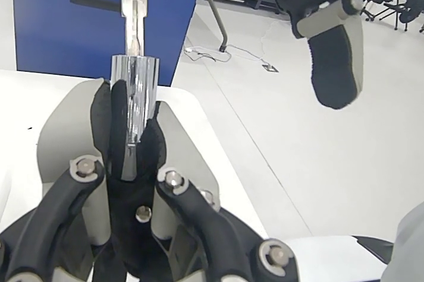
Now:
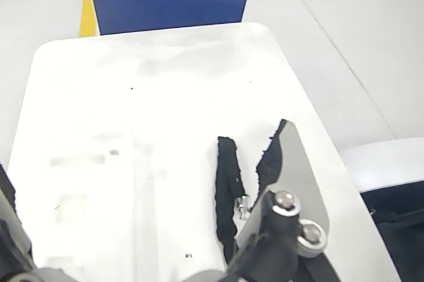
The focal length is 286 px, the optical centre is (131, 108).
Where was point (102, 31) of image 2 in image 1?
[19, 68]
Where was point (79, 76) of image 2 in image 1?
out of view
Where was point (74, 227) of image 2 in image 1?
out of view
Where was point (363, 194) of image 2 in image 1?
out of view
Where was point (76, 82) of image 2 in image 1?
out of view
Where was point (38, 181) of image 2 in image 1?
out of view
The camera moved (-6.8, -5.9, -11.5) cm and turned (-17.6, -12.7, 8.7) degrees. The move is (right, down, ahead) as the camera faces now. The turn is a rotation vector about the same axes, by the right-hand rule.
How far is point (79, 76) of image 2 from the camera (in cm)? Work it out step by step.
Same point in image 1: out of view, so can't triangulate
Depth ≈ 66.4 cm
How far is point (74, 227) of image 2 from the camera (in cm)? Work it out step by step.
Same point in image 1: out of view, so can't triangulate
Depth ≈ 42.3 cm
